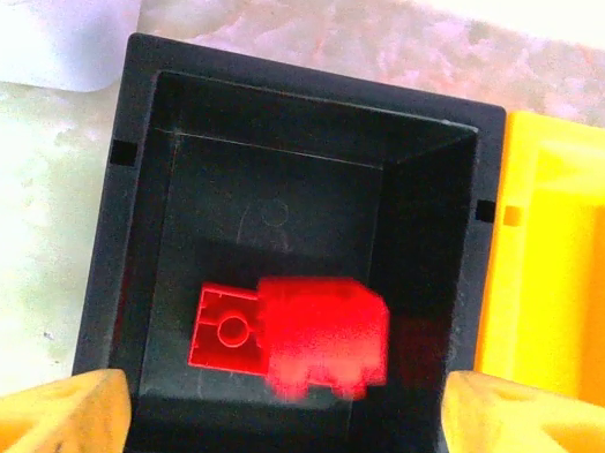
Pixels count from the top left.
**Question:** depth check: the surface at (x=29, y=418) vs the red brick at (x=224, y=329), which is farther
**Answer:** The red brick at (x=224, y=329)

**Question:** Ranking the surface at (x=29, y=105) and the surface at (x=523, y=130) by distance from the camera, which comes out farther?
**Answer:** The surface at (x=29, y=105)

**Question:** Give the depth of the surface at (x=307, y=75) relative to the camera. Give it in centimeters.
**Answer:** 13 centimeters

**Question:** Please give distance of the surface at (x=29, y=418) from the red brick at (x=224, y=329). Give it in centimeters.
**Answer:** 11 centimeters

**Question:** Tell me the distance between the camera and the surface at (x=344, y=292). Give it in centimeters.
**Answer:** 18 centimeters

**Question:** How far is the surface at (x=523, y=130) located from the surface at (x=29, y=105)? Give it in centimeters.
**Answer:** 20 centimeters

**Question:** Say the depth of the surface at (x=57, y=150). Give it in centimeters.
**Answer:** 19 centimeters

